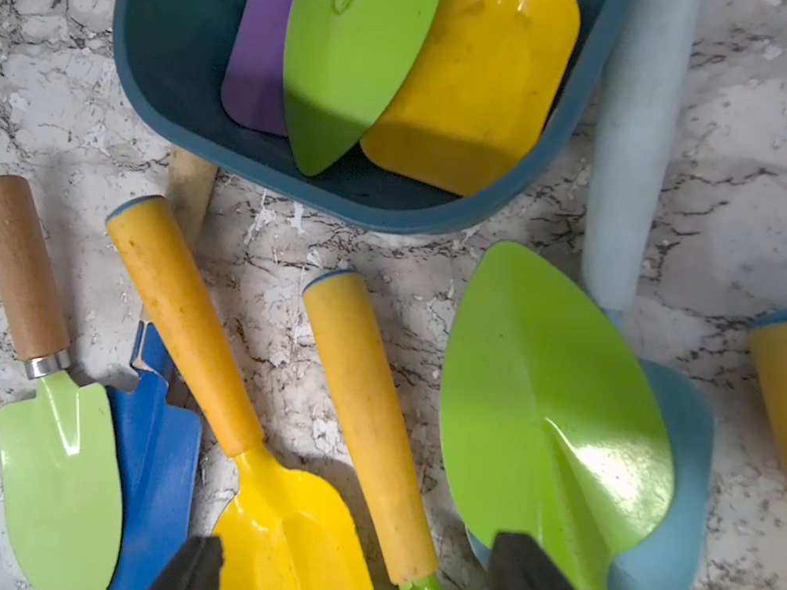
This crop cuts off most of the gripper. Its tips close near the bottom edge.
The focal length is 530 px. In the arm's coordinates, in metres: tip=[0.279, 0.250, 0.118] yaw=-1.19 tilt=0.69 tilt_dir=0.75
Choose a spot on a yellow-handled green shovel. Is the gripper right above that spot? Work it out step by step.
Yellow-handled green shovel: at (367, 424)
Going straight down, the gripper lands at: (429, 466)
Offset right in the image ≈ -0.017 m
Offset up in the image ≈ 0.016 m
Image right, in the arm's axes = (cos(yaw), sin(yaw)) = (cos(-1.19), sin(-1.19)) = (0.372, -0.928)
Image up, in the arm's axes = (-sin(yaw), cos(yaw)) = (0.928, 0.372)
Move = offset right × image right + offset up × image up = -0.017 × (0.372, -0.928) + 0.016 × (0.928, 0.372) = (0.009, 0.022) m
Goal = tip + move = (0.279, 0.250) + (0.009, 0.022) = (0.288, 0.272) m
Length of the move = √(0.009² + 0.022²) = 0.024 m
Lined up (within 0.02 m)? 0.024 ≥ 0.02, so no
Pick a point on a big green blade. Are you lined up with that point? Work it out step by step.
Big green blade: at (556, 405)
Going straight down, the gripper lands at: (429, 466)
Offset right in the image ≈ 0.046 m
Offset up in the image ≈ 0.023 m
Image right, in the arm's axes = (cos(yaw), sin(yaw)) = (cos(-1.19), sin(-1.19)) = (0.372, -0.928)
Image up, in the arm's axes = (-sin(yaw), cos(yaw)) = (0.928, 0.372)
Move = offset right × image right + offset up × image up = 0.046 × (0.372, -0.928) + 0.023 × (0.928, 0.372) = (0.038, -0.034) m
Goal = tip + move = (0.279, 0.250) + (0.038, -0.034) = (0.317, 0.216) m
Length of the move = √(0.038² + (-0.034)²) = 0.051 m
Lined up (within 0.02 m)? 0.051 ≥ 0.02, so no
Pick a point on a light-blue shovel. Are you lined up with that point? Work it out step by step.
Light-blue shovel: at (639, 129)
Going straight down, the gripper lands at: (429, 466)
Offset right in the image ≈ 0.072 m
Offset up in the image ≈ 0.102 m
Image right, in the arm's axes = (cos(yaw), sin(yaw)) = (cos(-1.19), sin(-1.19)) = (0.372, -0.928)
Image up, in the arm's axes = (-sin(yaw), cos(yaw)) = (0.928, 0.372)
Move = offset right × image right + offset up × image up = 0.072 × (0.372, -0.928) + 0.102 × (0.928, 0.372) = (0.121, -0.029) m
Goal = tip + move = (0.279, 0.250) + (0.121, -0.029) = (0.400, 0.221) m
Length of the move = √(0.121² + (-0.029)²) = 0.124 m
Lined up (within 0.02 m)? 0.124 ≥ 0.02, so no
